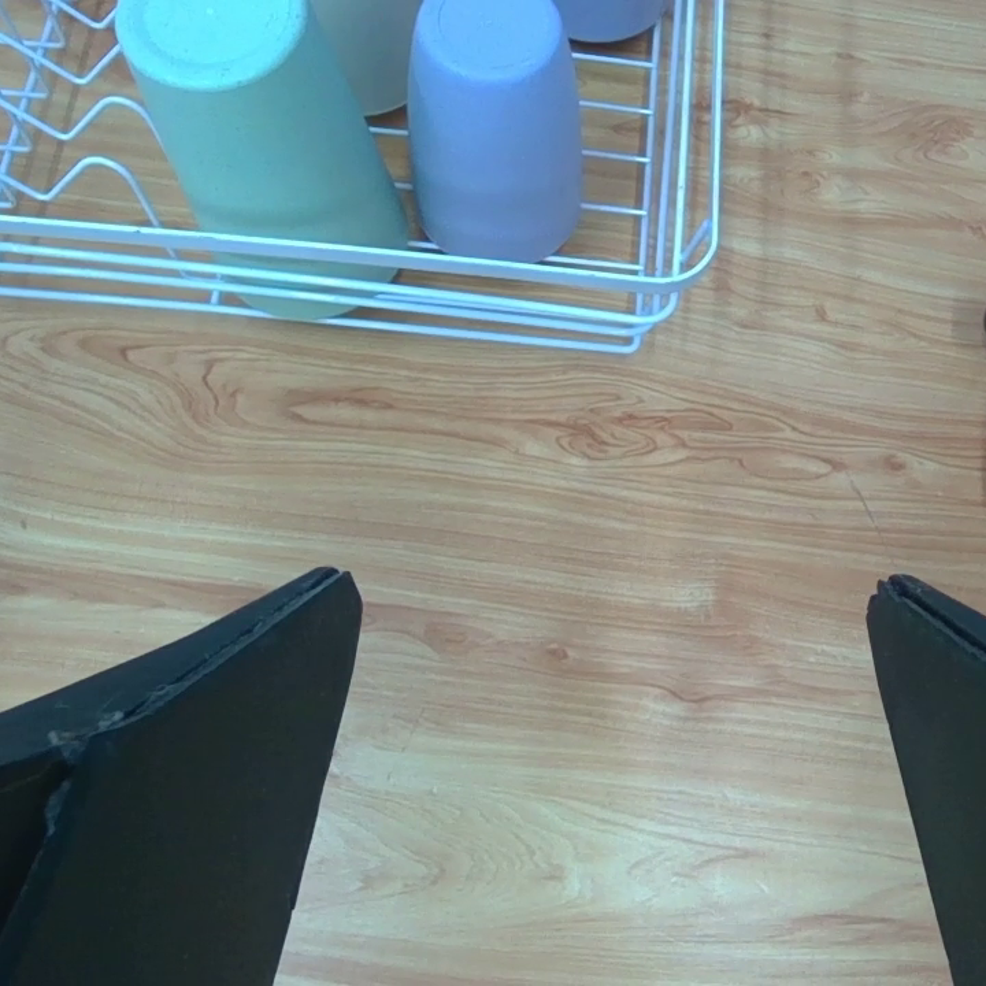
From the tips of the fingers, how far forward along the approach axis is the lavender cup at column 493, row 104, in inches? 9.0in.
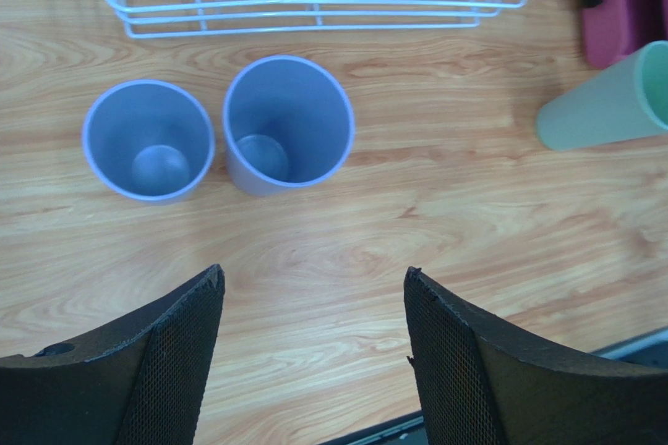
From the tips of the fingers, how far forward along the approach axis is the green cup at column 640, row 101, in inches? 9.6in.
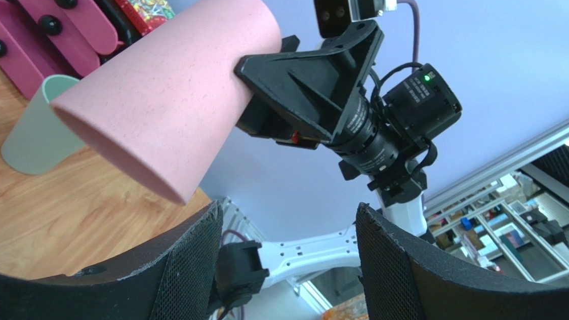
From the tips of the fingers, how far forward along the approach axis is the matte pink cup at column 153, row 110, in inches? 1.7in.
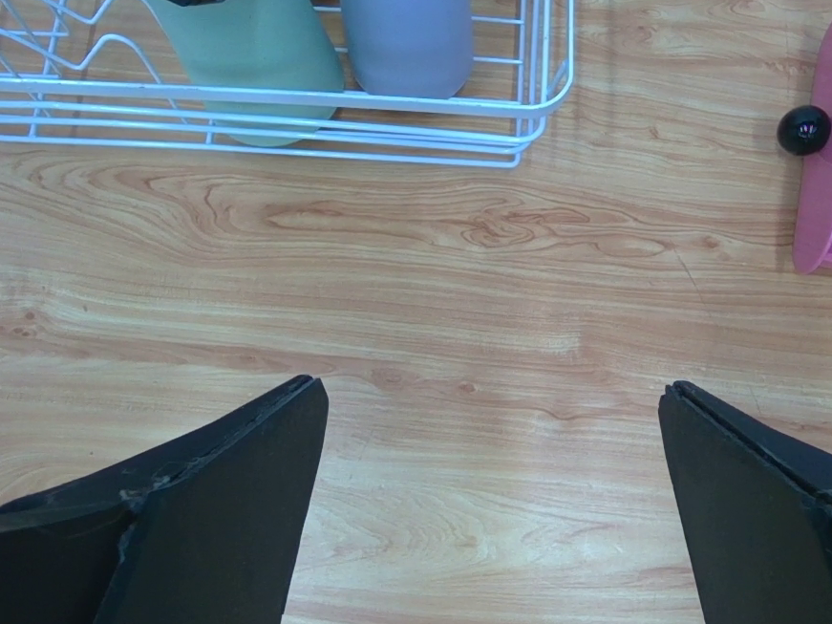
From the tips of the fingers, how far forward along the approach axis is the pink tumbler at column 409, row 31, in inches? 9.5in.
